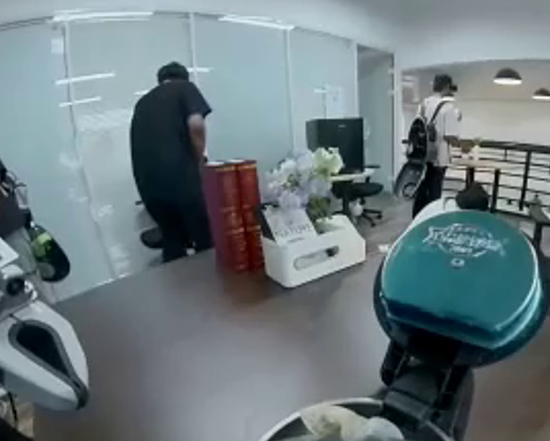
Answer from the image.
depth to the white tea bag seen at <345, 429>: 0.1 m
the spot at <146, 251> camera depth: 3.1 m
the spot at <228, 288> ↔ the white tea bag seen at <345, 429> distance: 0.7 m
distance from the spot at <491, 78> to the spot at <208, 122>: 4.0 m
closest to lens, the spot at <208, 122> or the spot at <228, 288>: the spot at <228, 288>
